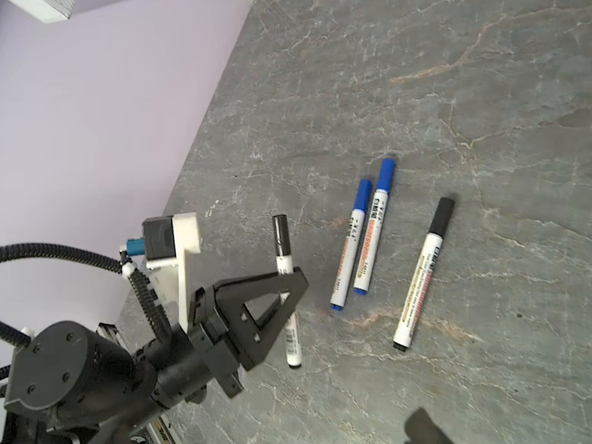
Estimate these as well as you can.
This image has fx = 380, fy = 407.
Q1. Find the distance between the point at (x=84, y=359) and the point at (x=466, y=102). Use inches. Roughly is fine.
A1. It comes to 16 inches.

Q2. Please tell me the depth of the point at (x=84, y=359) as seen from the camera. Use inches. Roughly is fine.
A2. About 10 inches.

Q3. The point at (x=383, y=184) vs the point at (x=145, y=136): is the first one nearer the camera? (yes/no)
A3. yes

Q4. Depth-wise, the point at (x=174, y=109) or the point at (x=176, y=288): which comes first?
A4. It's the point at (x=176, y=288).

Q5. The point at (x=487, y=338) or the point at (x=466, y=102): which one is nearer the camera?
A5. It's the point at (x=487, y=338).

